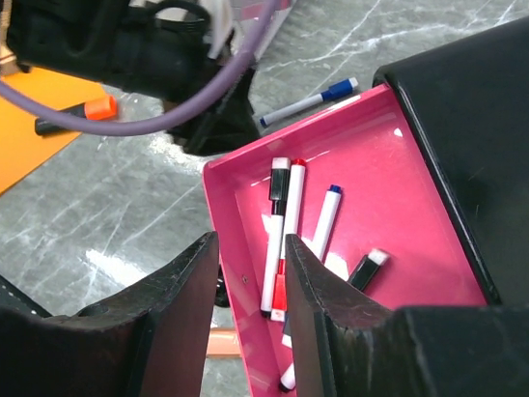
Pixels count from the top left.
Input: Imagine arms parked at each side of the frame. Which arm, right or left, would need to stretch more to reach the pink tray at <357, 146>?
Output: Left
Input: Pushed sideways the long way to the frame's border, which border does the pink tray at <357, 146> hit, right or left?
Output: Left
